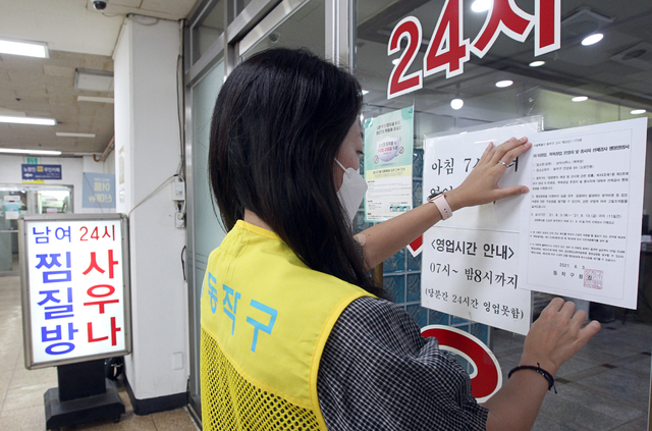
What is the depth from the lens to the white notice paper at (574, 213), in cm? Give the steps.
Edges: (591, 125), (582, 300)
Physical size across the view: about 30.2 cm
Apparent size = sqrt((591 - 582)^2 + (300 - 125)^2) = 175 px
Focal length: about 430 px
Distance from the camera = focal length * physical size / apparent size = 430 * 30.2 / 175 = 74.2 cm
